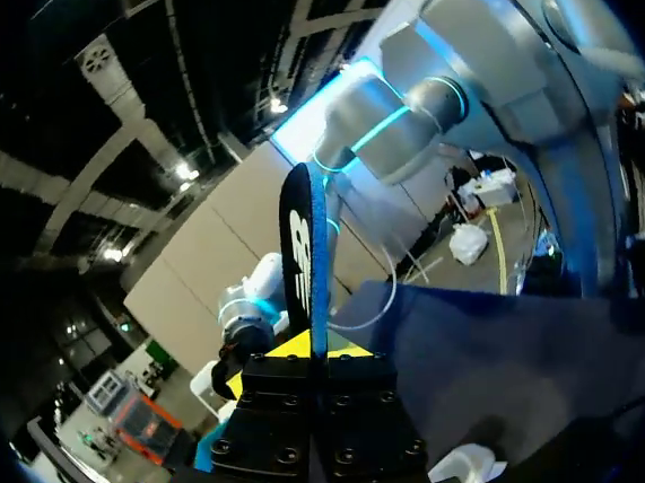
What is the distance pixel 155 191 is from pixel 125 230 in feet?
6.874

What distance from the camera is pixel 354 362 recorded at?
0.276ft

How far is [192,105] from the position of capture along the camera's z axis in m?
5.390

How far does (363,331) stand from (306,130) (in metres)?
1.589

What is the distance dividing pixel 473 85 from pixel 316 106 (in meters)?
1.594

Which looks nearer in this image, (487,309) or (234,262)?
(487,309)

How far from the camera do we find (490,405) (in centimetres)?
26.3

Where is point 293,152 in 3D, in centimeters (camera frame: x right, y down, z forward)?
(-24.5, -73.9, 188.8)

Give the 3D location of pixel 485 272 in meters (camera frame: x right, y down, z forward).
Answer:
(1.199, 0.232, 1.458)

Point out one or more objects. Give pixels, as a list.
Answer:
- insole [302, 251]

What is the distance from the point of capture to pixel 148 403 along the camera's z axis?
180.3cm

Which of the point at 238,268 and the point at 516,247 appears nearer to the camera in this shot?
the point at 516,247

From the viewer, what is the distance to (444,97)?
367 millimetres

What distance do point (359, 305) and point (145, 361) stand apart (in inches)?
330.35

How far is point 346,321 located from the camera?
0.912 m

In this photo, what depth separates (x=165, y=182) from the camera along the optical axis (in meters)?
6.933

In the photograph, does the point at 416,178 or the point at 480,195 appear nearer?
the point at 480,195

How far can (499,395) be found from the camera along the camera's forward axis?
10.45 inches
